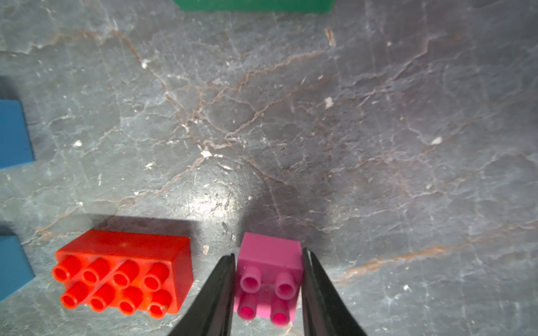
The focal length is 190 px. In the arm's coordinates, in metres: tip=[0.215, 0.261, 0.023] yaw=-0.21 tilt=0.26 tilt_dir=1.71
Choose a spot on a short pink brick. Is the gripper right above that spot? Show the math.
Short pink brick: pixel (270, 291)
Going straight down, the gripper lands at: (275, 271)
Error right in the image ≈ -0.002 m
Error up in the image ≈ -0.002 m
Image right, in the arm's axes = (cos(yaw), sin(yaw)) = (cos(-0.21), sin(-0.21)) = (0.978, -0.208)
Image up, in the arm's axes = (-sin(yaw), cos(yaw)) = (0.208, 0.978)
Move = error right × image right + error up × image up = -0.002 × (0.978, -0.208) + (-0.002) × (0.208, 0.978) = (-0.002, -0.002) m
Target = tip + move = (0.215, 0.261) + (-0.002, -0.002) = (0.213, 0.259) m
Length of the move = √((-0.002)² + (-0.002)²) = 0.003 m
Lined up (within 0.02 m)? 0.003 < 0.02, so yes
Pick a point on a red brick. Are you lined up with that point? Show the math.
Red brick: pixel (125, 273)
Going straight down, the gripper lands at: (275, 271)
Error right in the image ≈ -0.074 m
Error up in the image ≈ 0.000 m
Image right, in the arm's axes = (cos(yaw), sin(yaw)) = (cos(-0.21), sin(-0.21)) = (0.978, -0.208)
Image up, in the arm's axes = (-sin(yaw), cos(yaw)) = (0.208, 0.978)
Move = error right × image right + error up × image up = -0.074 × (0.978, -0.208) + 0.000 × (0.208, 0.978) = (-0.072, 0.015) m
Target = tip + move = (0.215, 0.261) + (-0.072, 0.015) = (0.143, 0.276) m
Length of the move = √((-0.072)² + 0.015²) = 0.074 m
Lined up (within 0.02 m)? 0.074 ≥ 0.02, so no
